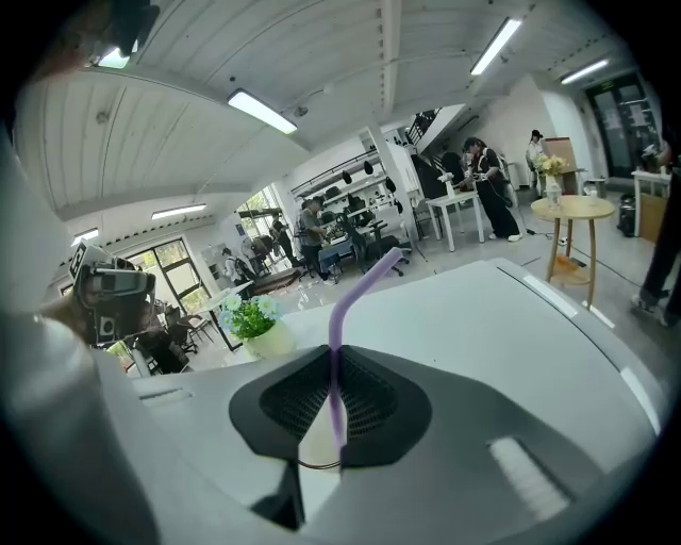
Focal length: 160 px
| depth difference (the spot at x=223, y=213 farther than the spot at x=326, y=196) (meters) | 1.20 |
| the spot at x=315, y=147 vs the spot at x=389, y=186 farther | spot at x=315, y=147 |
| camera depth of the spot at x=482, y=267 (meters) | 0.33 |
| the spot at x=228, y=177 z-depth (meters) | 2.80 |
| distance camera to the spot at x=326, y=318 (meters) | 0.44 |
